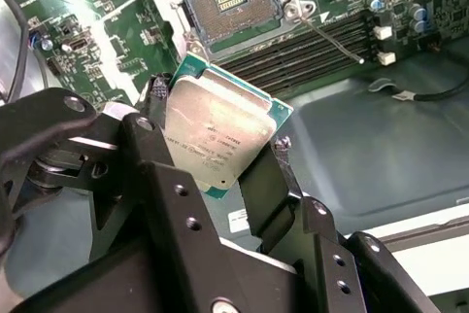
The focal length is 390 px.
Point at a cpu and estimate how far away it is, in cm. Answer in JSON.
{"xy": [216, 145], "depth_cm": 15.5}
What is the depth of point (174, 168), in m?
0.10
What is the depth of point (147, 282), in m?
0.07
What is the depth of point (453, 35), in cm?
27.1
